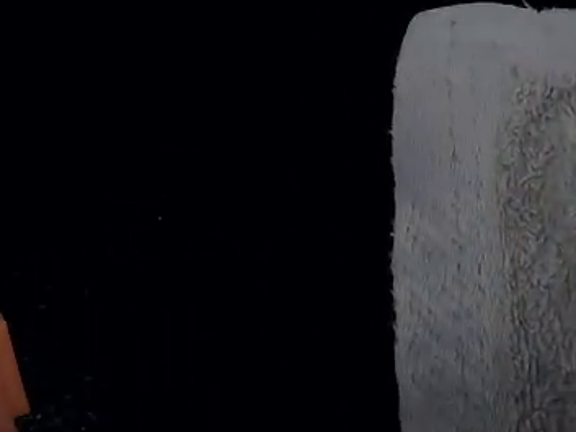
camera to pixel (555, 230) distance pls 140 millimetres.
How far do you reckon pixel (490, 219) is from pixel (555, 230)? 11 millimetres.
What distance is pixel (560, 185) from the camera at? 142 millimetres.
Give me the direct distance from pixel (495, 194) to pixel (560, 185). 11 millimetres.
